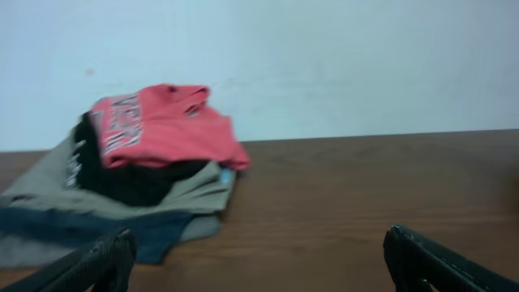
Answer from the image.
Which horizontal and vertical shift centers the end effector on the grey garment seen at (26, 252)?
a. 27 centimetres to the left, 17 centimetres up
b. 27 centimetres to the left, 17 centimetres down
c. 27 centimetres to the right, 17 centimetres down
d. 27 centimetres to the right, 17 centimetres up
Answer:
b
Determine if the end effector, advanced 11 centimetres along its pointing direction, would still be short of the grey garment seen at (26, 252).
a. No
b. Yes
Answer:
b
